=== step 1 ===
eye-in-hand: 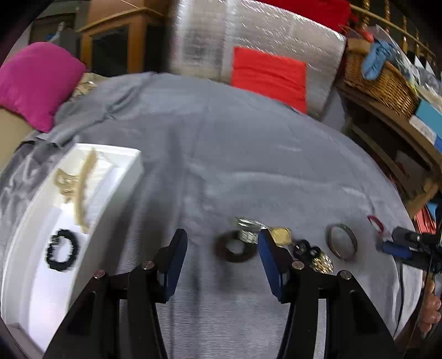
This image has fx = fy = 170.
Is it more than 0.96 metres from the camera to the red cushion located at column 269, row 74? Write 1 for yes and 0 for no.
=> 0
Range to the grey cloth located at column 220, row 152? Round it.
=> 0.32 metres.
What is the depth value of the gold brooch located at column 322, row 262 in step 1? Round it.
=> 0.17 metres.
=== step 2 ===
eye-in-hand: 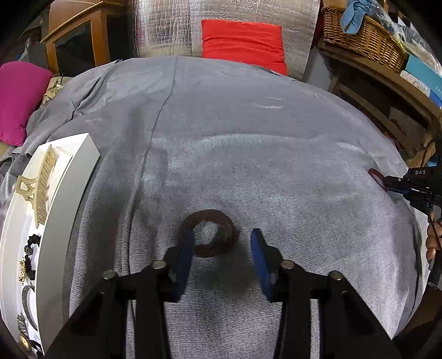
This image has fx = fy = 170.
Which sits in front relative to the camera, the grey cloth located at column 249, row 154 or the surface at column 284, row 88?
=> The grey cloth located at column 249, row 154.
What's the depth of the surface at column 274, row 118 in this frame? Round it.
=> 0.28 metres.
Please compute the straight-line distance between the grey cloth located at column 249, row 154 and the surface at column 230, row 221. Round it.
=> 0.10 metres.
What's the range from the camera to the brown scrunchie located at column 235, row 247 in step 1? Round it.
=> 0.18 metres.
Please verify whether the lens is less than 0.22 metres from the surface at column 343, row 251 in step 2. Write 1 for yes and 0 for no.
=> 1
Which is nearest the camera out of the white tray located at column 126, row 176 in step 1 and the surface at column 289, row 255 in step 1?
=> The surface at column 289, row 255 in step 1.
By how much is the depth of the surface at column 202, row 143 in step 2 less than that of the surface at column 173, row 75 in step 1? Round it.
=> 0.29 metres.
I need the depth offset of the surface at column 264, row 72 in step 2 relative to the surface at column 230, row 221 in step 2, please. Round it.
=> 0.36 metres.
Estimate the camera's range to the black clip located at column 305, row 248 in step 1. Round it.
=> 0.18 metres.
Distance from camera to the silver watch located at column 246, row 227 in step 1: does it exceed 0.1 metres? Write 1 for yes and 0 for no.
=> 1
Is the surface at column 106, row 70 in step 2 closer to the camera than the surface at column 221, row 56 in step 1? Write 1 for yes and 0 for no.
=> 1
